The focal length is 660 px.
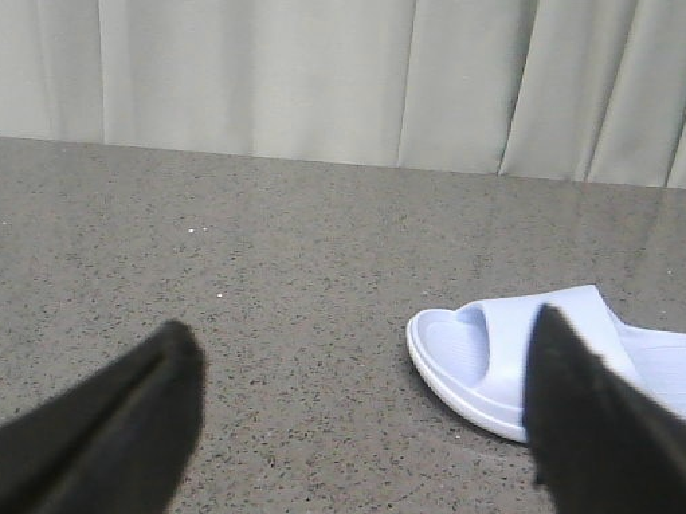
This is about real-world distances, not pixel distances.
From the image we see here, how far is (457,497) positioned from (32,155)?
0.562 m

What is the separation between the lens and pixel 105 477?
8.2 cm

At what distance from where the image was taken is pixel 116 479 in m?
0.084

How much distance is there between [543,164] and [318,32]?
11.28 inches

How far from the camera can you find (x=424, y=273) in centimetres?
54.1

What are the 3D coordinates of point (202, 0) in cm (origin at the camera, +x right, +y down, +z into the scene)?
(-13.9, -25.4, 65.2)

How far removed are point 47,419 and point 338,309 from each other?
40.9 cm

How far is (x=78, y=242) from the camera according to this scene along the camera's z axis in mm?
548

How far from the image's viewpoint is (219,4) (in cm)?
65.5

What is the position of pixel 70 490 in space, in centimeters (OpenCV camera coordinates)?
(-3.0, 2.5, 7.5)

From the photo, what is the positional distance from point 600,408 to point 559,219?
0.589 meters

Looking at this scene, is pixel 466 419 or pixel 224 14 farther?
pixel 224 14

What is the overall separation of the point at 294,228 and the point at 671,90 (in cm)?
44.2

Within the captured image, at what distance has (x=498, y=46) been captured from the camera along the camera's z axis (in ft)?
2.171

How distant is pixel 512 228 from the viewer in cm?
62.3

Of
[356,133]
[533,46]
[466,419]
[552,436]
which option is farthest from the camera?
[356,133]

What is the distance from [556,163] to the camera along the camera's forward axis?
729mm

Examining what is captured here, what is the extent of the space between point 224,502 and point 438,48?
492 mm

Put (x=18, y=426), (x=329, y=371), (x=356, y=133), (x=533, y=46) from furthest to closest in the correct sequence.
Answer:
(x=356, y=133) > (x=533, y=46) > (x=329, y=371) > (x=18, y=426)

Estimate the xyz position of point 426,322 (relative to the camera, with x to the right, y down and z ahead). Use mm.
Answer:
(55, 43, 433)

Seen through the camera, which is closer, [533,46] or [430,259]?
[430,259]

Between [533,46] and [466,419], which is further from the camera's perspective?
[533,46]

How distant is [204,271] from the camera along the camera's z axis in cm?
52.2
